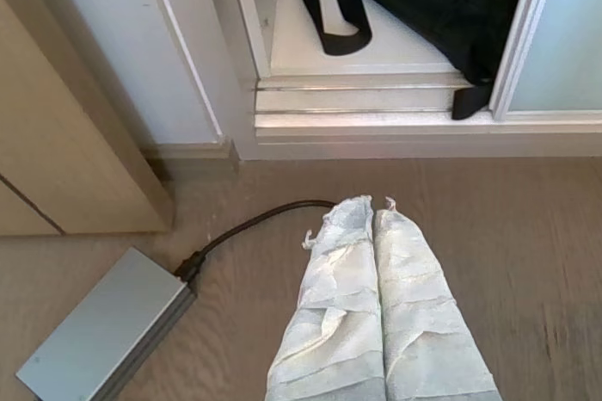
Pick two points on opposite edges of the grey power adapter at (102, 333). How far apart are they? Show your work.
Physical size ≈ 11.4 cm
Edges: (74, 310), (140, 365)
Apparent size = √((140 - 74)² + (365 - 310)²) = 86 px
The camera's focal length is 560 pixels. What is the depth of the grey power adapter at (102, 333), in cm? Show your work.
Depth = focal length × physical size / apparent size = 560 × 11.4 / 86 = 74.2 cm
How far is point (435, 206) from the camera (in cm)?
81.9
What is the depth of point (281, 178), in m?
0.86
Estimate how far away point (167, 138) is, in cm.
79.4
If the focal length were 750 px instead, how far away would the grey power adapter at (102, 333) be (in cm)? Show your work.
Depth = focal length × physical size / apparent size = 750 × 11.4 / 86 = 99.4 cm
